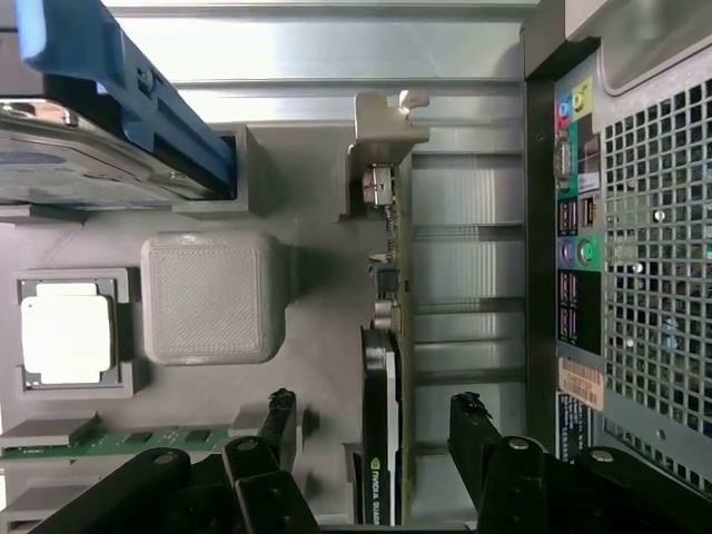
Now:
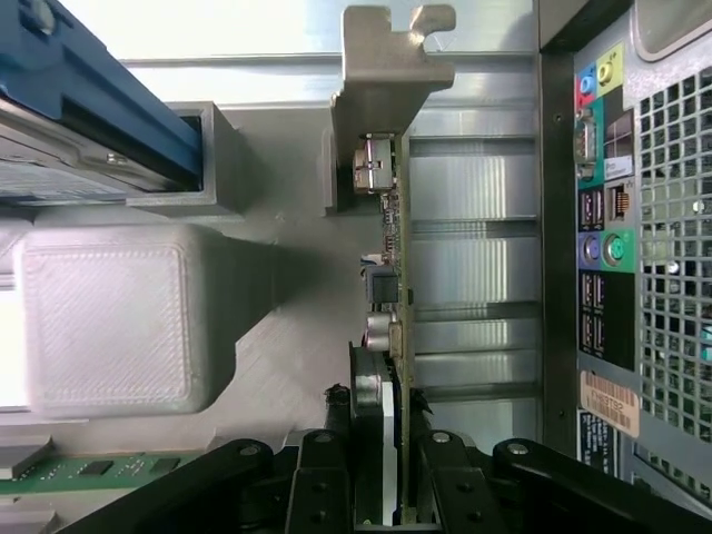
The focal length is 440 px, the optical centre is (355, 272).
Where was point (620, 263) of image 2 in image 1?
[590, 263]
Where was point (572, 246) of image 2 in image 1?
[552, 248]
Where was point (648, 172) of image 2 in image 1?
[611, 187]
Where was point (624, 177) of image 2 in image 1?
[593, 190]
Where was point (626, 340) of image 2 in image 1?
[595, 329]
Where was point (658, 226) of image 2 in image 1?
[619, 232]
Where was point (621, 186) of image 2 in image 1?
[591, 198]
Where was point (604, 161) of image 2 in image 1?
[578, 176]
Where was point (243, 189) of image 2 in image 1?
[266, 197]
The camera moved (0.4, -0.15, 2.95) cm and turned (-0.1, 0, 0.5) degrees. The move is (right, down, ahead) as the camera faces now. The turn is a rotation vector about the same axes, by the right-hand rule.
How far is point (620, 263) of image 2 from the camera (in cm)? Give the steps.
In image 1: (590, 263)
Lens distortion: small
With the camera's turn undone = (590, 263) rotated by (0.1, 0, -0.5) degrees = (590, 260)
Shift in x = 590 - 620 = -30 px
Pixels from centre = 590 - 355 = 235 px
Depth = (focal length * move right - pixels from centre * move ahead) / shift = (440 * 0.4 - 235 * 2.95) / (-30) = (176 - 693.25) / (-30) = -517.25 / (-30) = 17.2 cm
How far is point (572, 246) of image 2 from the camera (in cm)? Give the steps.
In image 1: (552, 248)
Lens distortion: small
With the camera's turn undone = (552, 248) rotated by (0.1, 0, -0.5) degrees = (552, 246)
Shift in x = 552 - 572 = -20 px
Pixels from centre = 552 - 355 = 197 px
Depth = (focal length * move right - pixels from centre * move ahead) / shift = (440 * 0.4 - 197 * 2.95) / (-20) = (176 - 581.15) / (-20) = -405.15 / (-20) = 20.3 cm
